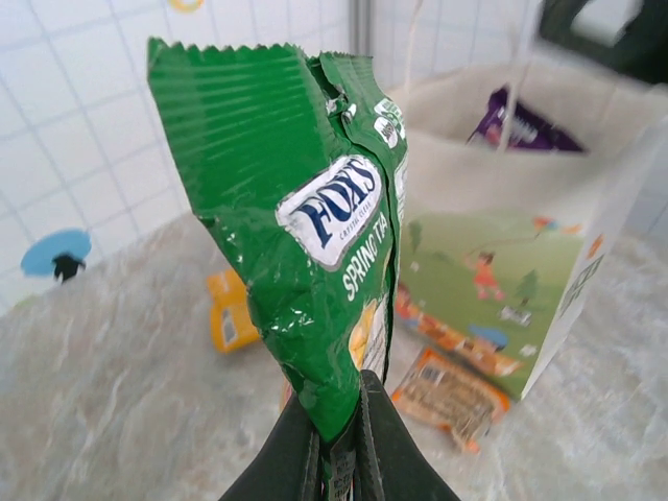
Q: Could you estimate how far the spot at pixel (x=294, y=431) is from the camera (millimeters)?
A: 66 mm.
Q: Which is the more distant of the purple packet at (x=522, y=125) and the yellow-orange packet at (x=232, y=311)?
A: The yellow-orange packet.
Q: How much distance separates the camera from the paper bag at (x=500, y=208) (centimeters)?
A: 28.3 cm.
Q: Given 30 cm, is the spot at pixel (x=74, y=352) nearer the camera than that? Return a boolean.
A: False
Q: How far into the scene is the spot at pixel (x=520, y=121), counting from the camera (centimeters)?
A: 35.9 cm.
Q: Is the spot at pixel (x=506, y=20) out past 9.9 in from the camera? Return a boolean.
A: True
